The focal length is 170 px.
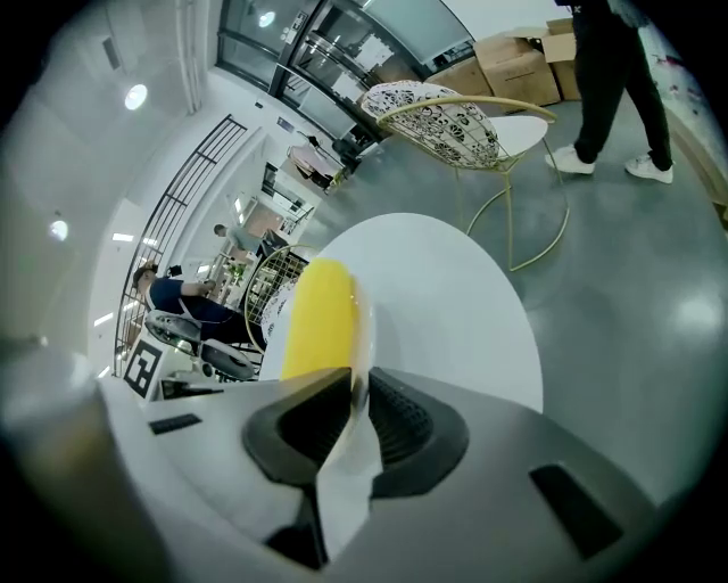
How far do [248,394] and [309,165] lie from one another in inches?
181.12

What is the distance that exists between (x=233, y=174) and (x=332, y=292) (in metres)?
5.24

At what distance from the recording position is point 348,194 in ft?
9.47

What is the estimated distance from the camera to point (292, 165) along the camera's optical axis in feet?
11.78

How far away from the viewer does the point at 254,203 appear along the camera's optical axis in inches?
184.04

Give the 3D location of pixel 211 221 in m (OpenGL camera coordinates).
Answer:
(-3.905, 1.780, -3.375)

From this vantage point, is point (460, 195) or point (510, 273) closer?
point (510, 273)

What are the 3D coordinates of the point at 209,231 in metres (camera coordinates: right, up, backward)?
(-4.091, 1.578, -3.549)

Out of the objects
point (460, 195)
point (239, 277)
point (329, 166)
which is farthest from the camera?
point (329, 166)

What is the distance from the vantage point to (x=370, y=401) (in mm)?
98

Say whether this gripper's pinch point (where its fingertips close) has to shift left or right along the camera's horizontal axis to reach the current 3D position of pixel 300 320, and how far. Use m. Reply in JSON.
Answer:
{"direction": "left", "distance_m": 0.042}

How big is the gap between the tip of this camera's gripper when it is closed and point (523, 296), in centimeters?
75.3

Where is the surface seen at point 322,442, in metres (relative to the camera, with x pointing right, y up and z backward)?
(-0.022, -0.082, -0.075)

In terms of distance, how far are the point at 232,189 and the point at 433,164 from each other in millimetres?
4874

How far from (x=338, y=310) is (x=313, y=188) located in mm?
4924

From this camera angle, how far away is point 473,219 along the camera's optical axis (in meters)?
0.85

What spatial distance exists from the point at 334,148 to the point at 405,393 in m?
4.41

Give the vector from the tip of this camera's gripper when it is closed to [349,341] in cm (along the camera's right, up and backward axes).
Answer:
(-0.3, 1.8, -1.1)

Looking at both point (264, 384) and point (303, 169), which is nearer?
point (264, 384)

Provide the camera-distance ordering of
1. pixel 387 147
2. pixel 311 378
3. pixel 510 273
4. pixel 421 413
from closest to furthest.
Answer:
pixel 421 413 → pixel 311 378 → pixel 510 273 → pixel 387 147

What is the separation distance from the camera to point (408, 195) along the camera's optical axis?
1.57 metres

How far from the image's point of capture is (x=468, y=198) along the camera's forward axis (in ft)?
3.05

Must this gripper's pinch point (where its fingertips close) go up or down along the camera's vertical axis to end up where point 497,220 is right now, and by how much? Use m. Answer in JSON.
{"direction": "up", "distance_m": 0.411}

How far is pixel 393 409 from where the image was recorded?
3.08 inches

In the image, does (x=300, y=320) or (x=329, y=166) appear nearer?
(x=300, y=320)

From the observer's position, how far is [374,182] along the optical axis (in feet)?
7.47

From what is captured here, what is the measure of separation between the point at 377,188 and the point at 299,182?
2.98 m
